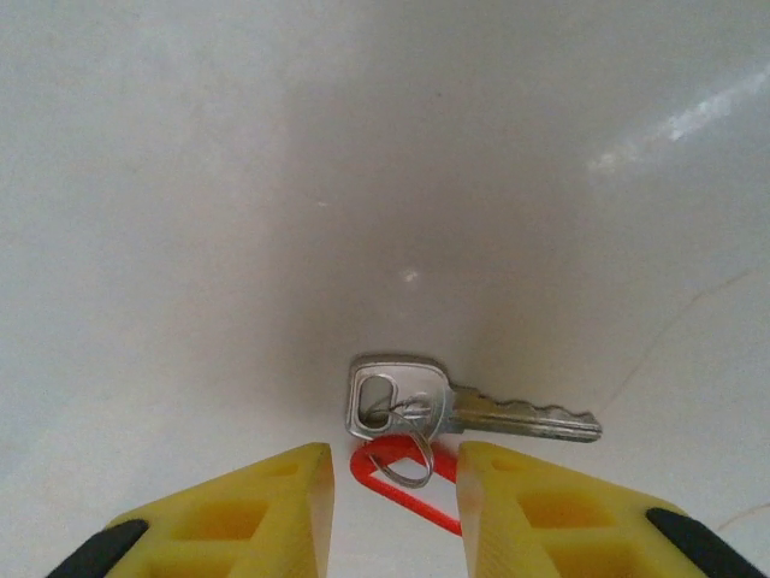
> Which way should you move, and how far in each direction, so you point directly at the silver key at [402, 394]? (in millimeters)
right by 2, up by 11
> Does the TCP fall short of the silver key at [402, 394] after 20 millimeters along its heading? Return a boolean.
false
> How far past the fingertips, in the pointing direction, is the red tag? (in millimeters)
6
